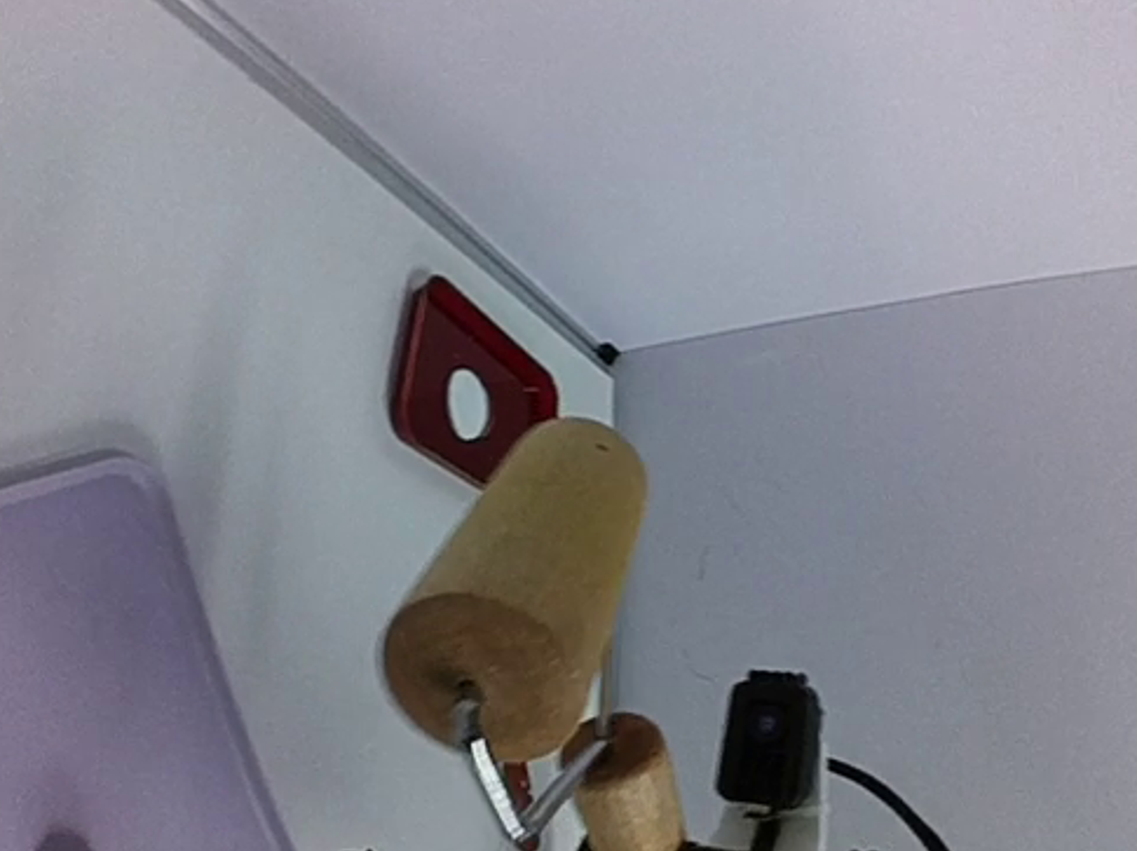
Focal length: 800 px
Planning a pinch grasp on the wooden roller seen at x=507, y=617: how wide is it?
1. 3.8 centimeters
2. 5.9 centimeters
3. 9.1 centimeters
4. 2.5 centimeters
1
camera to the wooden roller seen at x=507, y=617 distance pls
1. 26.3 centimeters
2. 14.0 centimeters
2
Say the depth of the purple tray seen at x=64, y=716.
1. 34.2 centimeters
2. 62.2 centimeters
1
